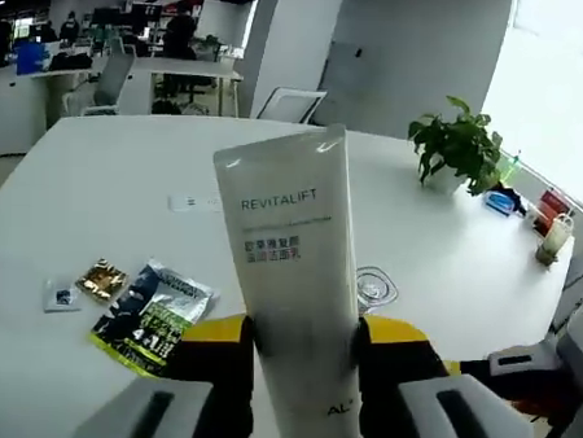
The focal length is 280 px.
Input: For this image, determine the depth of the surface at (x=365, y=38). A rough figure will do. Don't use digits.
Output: two hundred seventy-seven centimetres
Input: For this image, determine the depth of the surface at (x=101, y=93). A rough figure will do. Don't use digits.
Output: one hundred forty-seven centimetres
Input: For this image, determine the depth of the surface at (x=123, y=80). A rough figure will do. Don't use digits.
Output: one hundred forty-two centimetres
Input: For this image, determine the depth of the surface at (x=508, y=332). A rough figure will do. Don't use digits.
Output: thirty-eight centimetres
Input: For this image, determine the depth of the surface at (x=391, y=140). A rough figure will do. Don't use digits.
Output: one hundred thirty-nine centimetres
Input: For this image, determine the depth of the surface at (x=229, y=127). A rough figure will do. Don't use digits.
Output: ninety-three centimetres
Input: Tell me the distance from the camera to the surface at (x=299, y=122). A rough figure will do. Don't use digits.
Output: one hundred forty-seven centimetres
